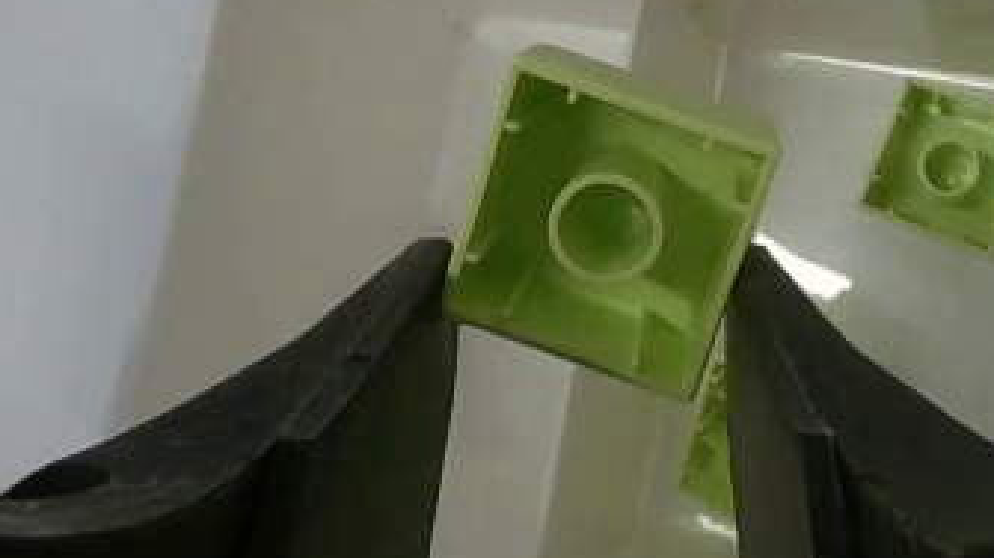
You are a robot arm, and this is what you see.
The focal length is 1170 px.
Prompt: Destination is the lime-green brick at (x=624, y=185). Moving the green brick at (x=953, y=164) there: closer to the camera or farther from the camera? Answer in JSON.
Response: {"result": "closer"}

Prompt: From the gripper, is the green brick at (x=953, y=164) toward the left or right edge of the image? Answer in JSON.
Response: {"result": "right"}

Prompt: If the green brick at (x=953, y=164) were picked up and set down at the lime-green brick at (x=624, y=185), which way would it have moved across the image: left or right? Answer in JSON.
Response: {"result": "left"}

